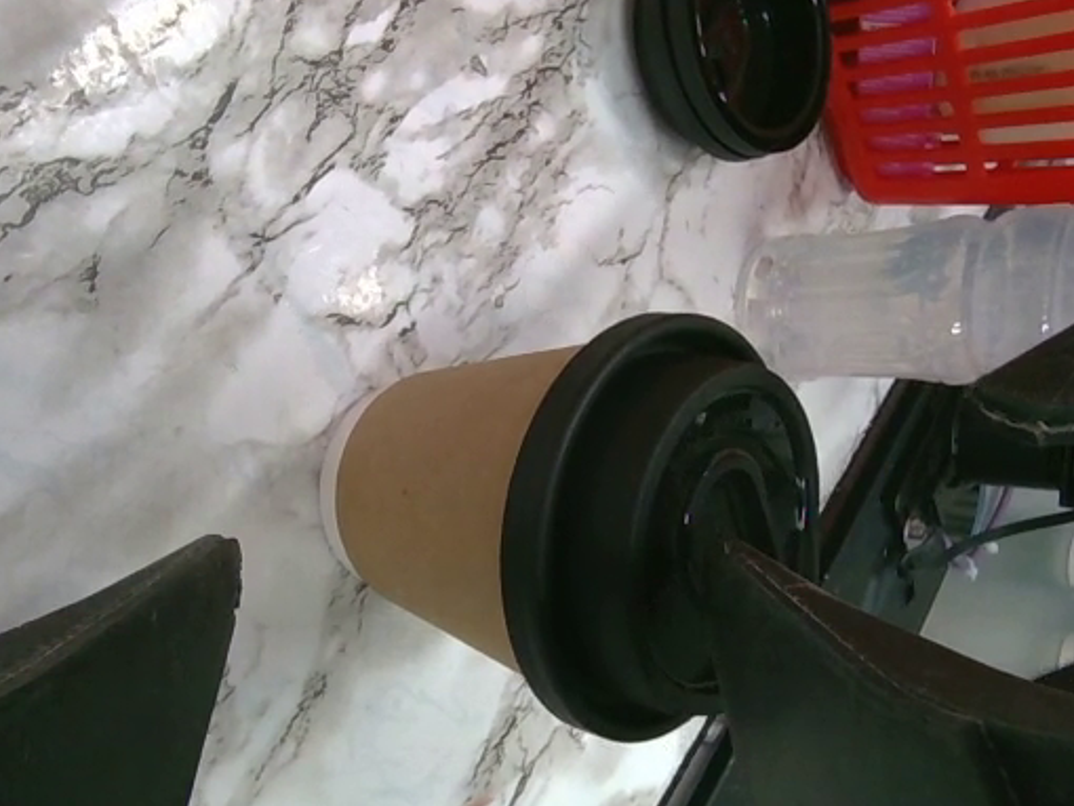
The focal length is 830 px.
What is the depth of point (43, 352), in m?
0.171
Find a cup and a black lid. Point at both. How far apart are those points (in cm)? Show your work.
Cup: at (519, 497), depth ≈ 14.3 cm
Black lid: at (662, 434), depth ≈ 14.0 cm
Gap in the image plane ≈ 2.6 cm
Depth gap = 14.3 - 14.0 = 0.3 cm
Total distance = √(gap in the image plane² + depth gap²) = √(2.6² + 0.3²) = 2.6 cm
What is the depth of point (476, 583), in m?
0.155
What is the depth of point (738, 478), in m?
0.159
